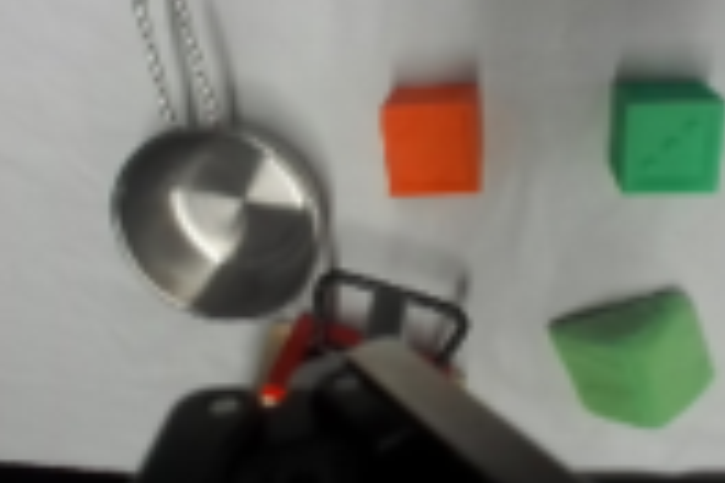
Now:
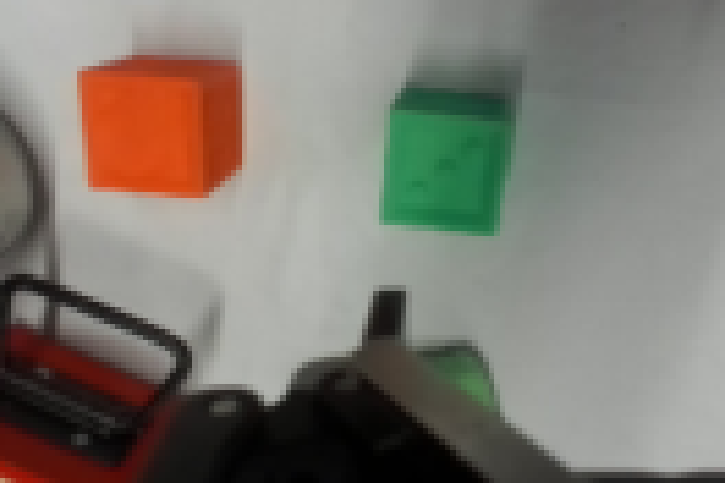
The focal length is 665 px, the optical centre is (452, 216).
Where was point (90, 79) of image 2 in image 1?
[389, 111]
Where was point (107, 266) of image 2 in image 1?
[376, 258]
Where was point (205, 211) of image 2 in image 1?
[454, 204]
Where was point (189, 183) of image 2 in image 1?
[468, 183]
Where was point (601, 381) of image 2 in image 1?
out of view
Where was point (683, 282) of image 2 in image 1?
out of view
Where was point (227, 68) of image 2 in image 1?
[474, 88]
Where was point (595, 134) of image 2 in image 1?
out of view
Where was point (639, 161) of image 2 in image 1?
out of view
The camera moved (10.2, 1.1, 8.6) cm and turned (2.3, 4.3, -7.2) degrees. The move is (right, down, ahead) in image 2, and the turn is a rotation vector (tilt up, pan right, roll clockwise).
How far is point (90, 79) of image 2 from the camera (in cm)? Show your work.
In image 1: (389, 111)
Lens distortion: small
Corrected for the turn = (389, 111) rotated by (-2.3, -4.3, 7.2) degrees = (351, 127)
Parallax in x = 351 - 90 = 261 px
Pixels from centre = 351 - 452 = -101 px
Depth = (focal length * move right - pixels from centre * move ahead) / parallax = (665 * 10.2 - (-101) * 8.6) / 261 = (6783 - (-868.6)) / 261 = 7651.6 / 261 = 29.3 cm
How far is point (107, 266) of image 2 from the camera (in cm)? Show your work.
In image 1: (376, 258)
Lens distortion: small
Corrected for the turn = (376, 258) rotated by (-2.3, -4.3, 7.2) degrees = (318, 272)
Parallax in x = 318 - 107 = 211 px
Pixels from centre = 318 - 452 = -134 px
Depth = (focal length * move right - pixels from centre * move ahead) / parallax = (665 * 10.2 - (-134) * 8.6) / 211 = (6783 - (-1152.4)) / 211 = 7935.4 / 211 = 37.6 cm
